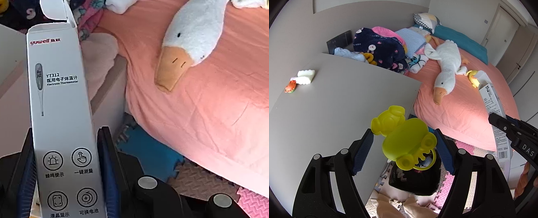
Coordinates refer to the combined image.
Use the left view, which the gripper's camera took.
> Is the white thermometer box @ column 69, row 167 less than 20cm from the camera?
yes
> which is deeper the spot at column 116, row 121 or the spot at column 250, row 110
spot at column 116, row 121
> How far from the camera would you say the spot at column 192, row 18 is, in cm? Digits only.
58.8
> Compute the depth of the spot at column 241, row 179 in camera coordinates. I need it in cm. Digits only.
87.8
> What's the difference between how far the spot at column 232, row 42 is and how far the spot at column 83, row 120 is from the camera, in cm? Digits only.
57.3
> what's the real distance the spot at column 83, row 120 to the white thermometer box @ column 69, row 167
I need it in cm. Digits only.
2.1
